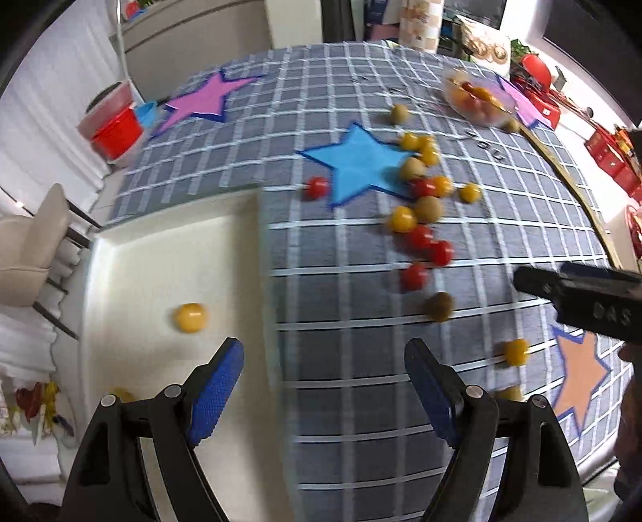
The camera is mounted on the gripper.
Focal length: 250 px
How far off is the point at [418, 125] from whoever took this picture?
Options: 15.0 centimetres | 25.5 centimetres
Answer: 25.5 centimetres
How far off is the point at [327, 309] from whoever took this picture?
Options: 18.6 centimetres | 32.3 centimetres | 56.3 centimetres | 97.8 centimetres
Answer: 18.6 centimetres
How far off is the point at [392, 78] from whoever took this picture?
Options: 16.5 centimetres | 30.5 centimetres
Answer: 30.5 centimetres
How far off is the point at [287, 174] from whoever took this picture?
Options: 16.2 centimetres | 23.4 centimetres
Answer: 23.4 centimetres
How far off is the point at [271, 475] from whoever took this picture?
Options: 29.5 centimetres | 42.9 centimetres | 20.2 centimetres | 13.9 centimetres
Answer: 13.9 centimetres
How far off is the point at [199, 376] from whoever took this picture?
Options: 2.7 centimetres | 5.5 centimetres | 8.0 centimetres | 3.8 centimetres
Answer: 8.0 centimetres
